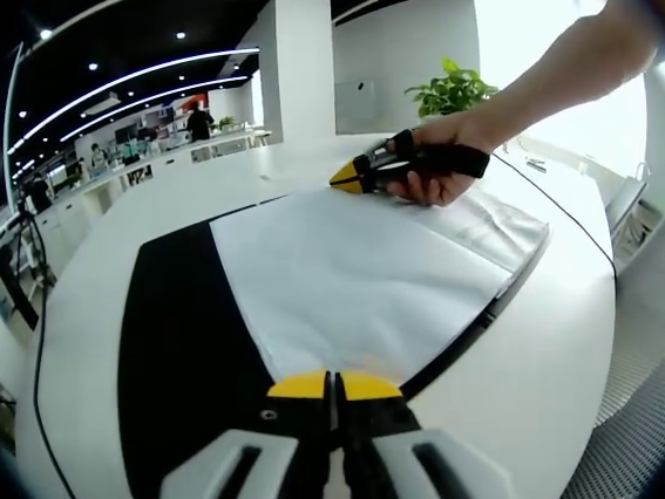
**Question:** Looking at this photo, what's the depth of the point at <530, 204>, in metres?
**Answer:** 0.337 metres

**Question:** As seen in the photo, which lies farther from the camera: the point at <245, 98> or the point at <538, 330>?
**Answer:** the point at <245, 98>

**Question:** Which of the point at <372, 394> and the page at <355, 271> is at the greater distance from the camera?
**Answer:** the page at <355, 271>

**Question:** Give me the depth of the point at <196, 128>. Give it in metres.
**Answer:** 3.478 metres

**Question:** distance camera the point at <472, 131>
Give it in metres.
**Answer:** 0.216 metres

**Question:** Taking depth into account, what's the distance between the page at <355, 271> and the point at <530, 204>, in metres?
**Answer:** 0.386 metres

**Question:** distance camera the point at <393, 199>
Give it in metres.
**Answer:** 0.305 metres

**Question:** In the actual world, the point at <393, 199> is how far from the point at <538, 330>, in metres?
**Answer:** 0.229 metres

